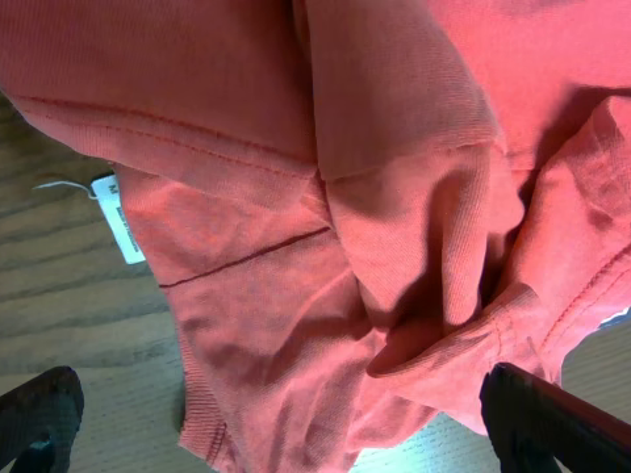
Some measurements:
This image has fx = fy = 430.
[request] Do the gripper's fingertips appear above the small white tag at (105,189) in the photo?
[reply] no
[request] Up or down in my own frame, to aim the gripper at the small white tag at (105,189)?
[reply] up
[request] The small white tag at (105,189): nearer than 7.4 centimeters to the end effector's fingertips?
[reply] no
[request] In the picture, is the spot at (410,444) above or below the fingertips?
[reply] below
